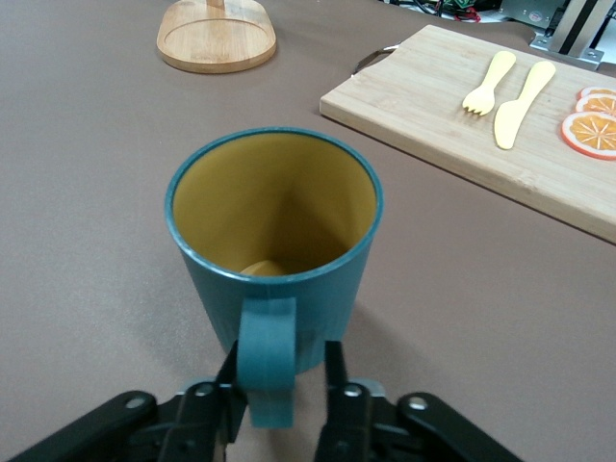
The real-world width of the handle at (267, 366) is close to 0.018 metres.
